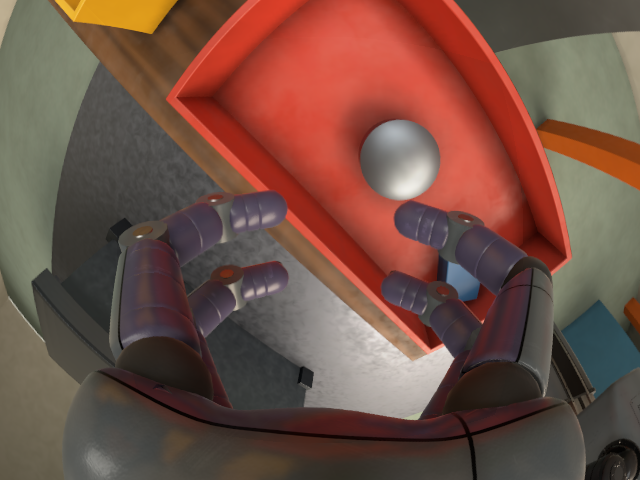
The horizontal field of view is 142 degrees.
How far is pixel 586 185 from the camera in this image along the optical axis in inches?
39.69

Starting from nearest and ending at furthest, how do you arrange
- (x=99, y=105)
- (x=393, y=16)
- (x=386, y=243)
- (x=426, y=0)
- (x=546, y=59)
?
(x=426, y=0), (x=393, y=16), (x=386, y=243), (x=546, y=59), (x=99, y=105)

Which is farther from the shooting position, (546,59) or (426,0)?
(546,59)

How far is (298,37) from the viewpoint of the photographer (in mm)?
244

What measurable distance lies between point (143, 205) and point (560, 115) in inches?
97.60

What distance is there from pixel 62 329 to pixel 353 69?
5.102 ft

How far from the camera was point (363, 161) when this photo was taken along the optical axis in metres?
0.28

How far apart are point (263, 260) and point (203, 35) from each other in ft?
4.00

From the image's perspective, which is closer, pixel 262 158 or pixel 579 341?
pixel 262 158

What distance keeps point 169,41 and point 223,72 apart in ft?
0.53

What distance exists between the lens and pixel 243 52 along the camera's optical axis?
0.24 metres

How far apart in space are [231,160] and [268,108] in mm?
100

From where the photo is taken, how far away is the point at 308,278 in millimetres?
1438

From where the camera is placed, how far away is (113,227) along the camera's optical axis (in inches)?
49.34

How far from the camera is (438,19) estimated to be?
0.592 feet

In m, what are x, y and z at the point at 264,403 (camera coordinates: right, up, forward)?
(-0.362, -1.066, 1.431)

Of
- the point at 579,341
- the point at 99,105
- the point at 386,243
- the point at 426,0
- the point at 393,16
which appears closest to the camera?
the point at 426,0

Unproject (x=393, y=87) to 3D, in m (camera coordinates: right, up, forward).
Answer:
(0.088, 0.183, 0.266)

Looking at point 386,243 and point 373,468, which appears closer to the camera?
point 373,468

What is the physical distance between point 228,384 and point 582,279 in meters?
2.79

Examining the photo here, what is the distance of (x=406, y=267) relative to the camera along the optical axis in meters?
0.39

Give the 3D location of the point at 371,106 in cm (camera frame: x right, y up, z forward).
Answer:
(6.2, 16.1, 28.1)

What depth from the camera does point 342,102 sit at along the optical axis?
0.925 ft
